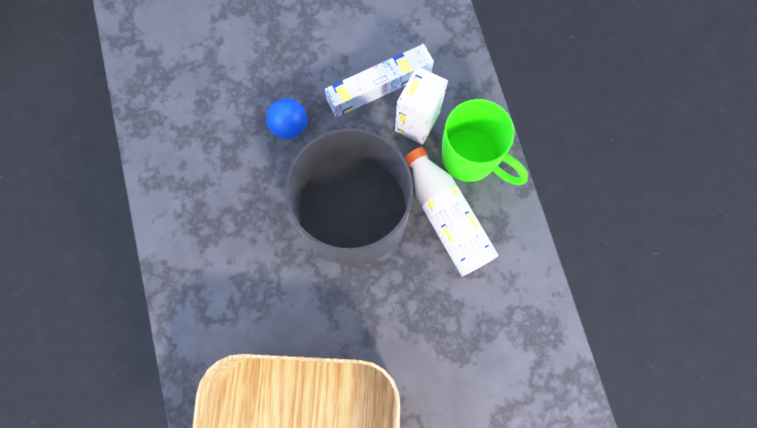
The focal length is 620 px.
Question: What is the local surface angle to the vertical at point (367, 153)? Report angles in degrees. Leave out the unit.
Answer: 1

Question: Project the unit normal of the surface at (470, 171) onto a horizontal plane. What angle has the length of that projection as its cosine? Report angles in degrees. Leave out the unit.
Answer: 2

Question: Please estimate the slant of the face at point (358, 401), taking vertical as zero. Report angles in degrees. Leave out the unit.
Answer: 90

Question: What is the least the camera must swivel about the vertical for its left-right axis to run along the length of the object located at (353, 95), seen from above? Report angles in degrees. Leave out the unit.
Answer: 27

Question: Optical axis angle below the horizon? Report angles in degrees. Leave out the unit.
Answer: 76

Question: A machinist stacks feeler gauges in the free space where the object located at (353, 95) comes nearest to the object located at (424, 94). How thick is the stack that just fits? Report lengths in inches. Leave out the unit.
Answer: 1.0

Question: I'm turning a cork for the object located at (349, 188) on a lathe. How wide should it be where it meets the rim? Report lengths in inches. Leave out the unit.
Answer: 5.9

